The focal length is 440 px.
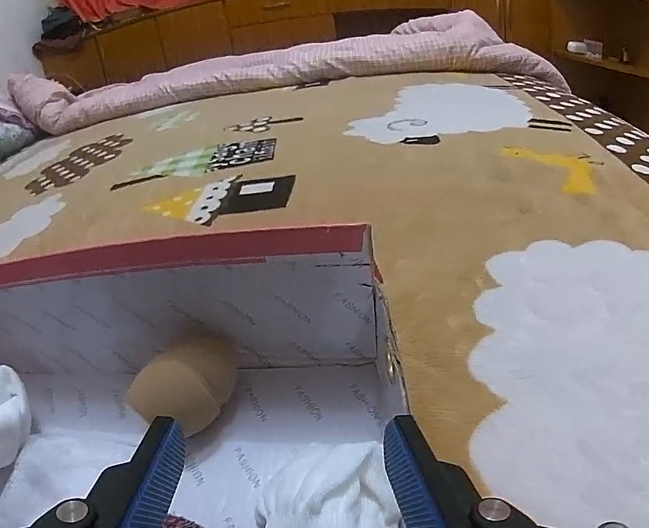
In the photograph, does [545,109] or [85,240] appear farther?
[545,109]

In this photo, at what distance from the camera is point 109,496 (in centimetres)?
7.3

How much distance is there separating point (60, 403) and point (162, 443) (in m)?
0.175

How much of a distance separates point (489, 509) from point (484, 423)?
12.7 centimetres

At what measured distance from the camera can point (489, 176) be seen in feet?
1.361

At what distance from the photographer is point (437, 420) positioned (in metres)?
0.193

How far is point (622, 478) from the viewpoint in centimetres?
14.8

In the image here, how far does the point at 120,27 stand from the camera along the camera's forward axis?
1.991 metres

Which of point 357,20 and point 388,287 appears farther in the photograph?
point 357,20

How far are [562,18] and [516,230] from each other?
1.938m

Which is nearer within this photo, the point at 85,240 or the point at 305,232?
the point at 305,232

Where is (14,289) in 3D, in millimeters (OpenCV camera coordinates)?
(-165, 9, 194)

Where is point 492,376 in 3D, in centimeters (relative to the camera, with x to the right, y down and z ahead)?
(8.8, 5.6, 21.1)

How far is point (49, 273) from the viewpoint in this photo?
18.7 cm

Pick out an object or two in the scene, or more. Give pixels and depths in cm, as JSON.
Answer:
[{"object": "tan ball", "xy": [186, 393], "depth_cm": 17.3}, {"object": "brown cartoon blanket", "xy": [608, 390], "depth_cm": 18.9}, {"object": "pink quilt", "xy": [322, 54], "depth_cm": 94.2}]

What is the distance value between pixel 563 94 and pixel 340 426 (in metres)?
0.837

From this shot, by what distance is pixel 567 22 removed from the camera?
5.184 ft

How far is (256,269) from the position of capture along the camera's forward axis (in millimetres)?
179
